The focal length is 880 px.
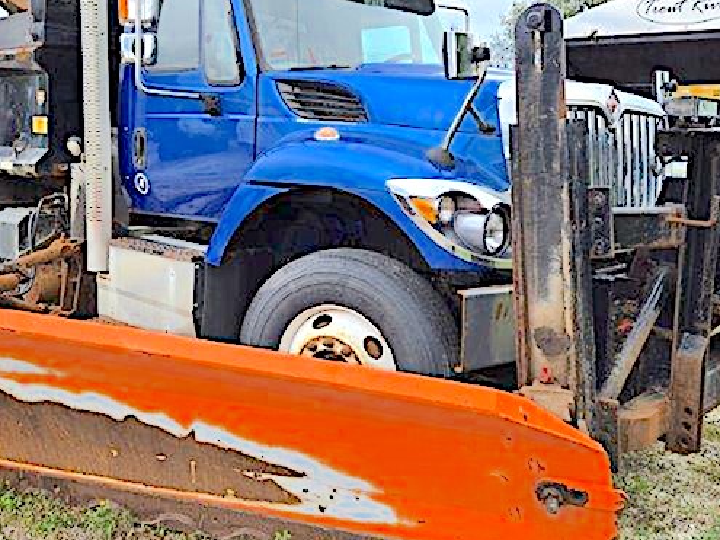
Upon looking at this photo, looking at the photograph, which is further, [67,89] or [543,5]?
[67,89]

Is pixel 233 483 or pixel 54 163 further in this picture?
pixel 54 163

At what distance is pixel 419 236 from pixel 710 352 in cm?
137

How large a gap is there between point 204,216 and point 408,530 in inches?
88.2

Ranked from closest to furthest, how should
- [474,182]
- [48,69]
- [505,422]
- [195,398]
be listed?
[505,422] < [195,398] < [474,182] < [48,69]

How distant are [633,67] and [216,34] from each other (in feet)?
16.4

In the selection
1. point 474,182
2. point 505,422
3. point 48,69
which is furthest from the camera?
point 48,69

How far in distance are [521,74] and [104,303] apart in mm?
3062

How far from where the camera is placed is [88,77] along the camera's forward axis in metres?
4.68

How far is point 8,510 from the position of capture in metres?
3.19

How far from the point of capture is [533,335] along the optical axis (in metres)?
2.66

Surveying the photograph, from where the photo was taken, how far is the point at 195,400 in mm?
2799

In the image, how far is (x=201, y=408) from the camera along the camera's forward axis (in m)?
2.80

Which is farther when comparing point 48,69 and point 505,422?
point 48,69

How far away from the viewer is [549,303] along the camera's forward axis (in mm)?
2616

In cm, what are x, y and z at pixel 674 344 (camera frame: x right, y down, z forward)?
(115, 27, 334)

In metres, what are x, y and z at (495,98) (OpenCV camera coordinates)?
(0.53, -0.68, 3.49)

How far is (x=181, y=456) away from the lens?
2.92m

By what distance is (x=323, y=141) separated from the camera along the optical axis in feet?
12.2

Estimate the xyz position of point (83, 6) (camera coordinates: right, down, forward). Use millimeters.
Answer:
(-1518, -1448, 4643)

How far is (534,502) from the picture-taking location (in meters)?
2.45

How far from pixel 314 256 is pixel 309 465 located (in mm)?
1030

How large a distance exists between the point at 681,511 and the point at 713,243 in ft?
3.52
